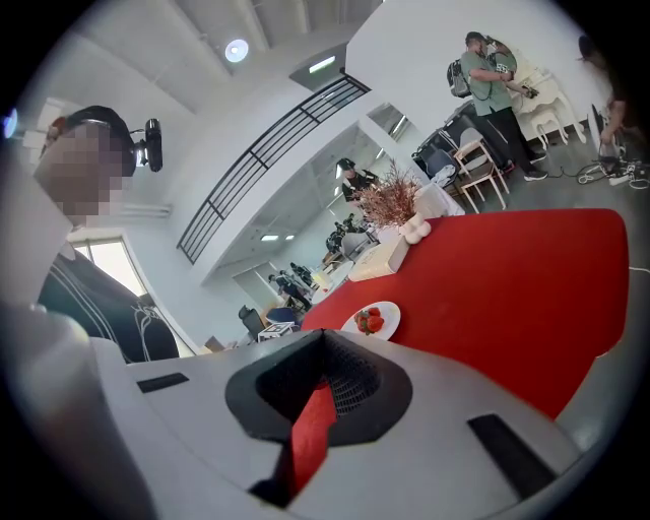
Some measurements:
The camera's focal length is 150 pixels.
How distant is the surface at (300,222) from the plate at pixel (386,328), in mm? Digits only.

5077

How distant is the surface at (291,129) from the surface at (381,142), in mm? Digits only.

1883

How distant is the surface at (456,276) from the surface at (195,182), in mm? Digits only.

4462

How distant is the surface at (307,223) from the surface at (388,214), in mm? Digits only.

4841

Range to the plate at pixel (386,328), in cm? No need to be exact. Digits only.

26

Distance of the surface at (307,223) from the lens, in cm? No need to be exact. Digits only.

511

